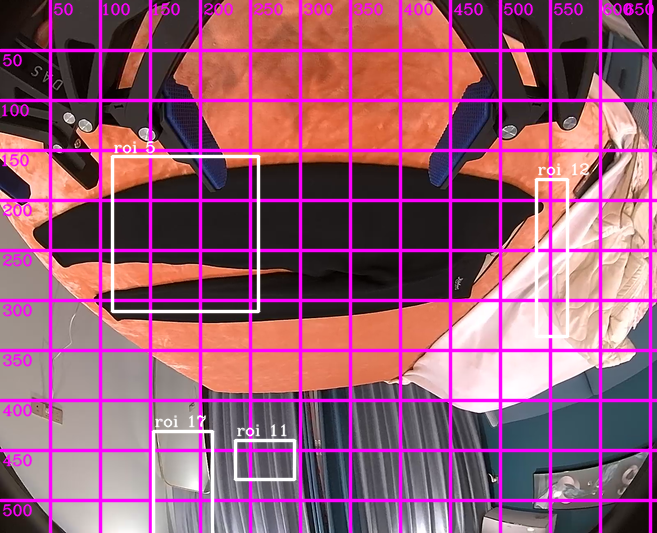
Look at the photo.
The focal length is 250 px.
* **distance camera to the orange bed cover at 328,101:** 197 mm
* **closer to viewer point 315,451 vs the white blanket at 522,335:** the white blanket at 522,335
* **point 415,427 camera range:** 1616 mm
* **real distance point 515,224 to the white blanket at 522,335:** 391 mm
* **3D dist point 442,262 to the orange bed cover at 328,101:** 332 mm
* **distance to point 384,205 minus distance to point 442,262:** -115 mm
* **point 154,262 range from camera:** 328 mm
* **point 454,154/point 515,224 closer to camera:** point 454,154
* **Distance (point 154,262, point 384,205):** 347 mm
